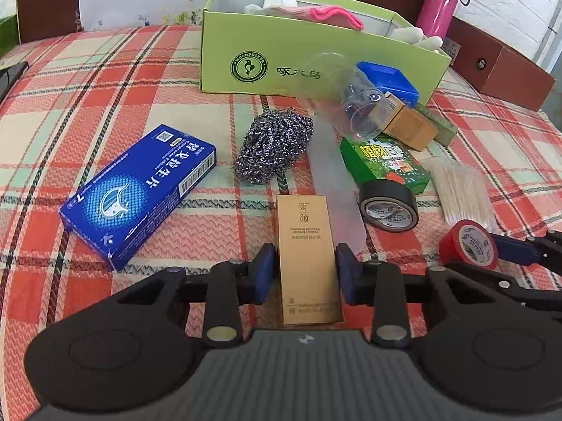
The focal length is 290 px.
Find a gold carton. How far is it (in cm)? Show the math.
Pixel: (308, 259)
Edge pixels: (280, 261), (334, 257)
Size in the image = √((334 - 280)² + (261 - 257)²) = 54 px
Real size ≈ 2.6 cm
Depth = focal length × real size / size in the image = 290 × 2.6 / 54 = 14.0 cm
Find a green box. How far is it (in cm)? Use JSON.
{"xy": [318, 61], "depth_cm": 27.0}
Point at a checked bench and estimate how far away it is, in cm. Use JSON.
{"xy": [97, 104], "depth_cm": 22.7}
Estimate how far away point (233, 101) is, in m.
0.27
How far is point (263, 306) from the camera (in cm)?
14.3
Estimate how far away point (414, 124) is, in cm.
25.2
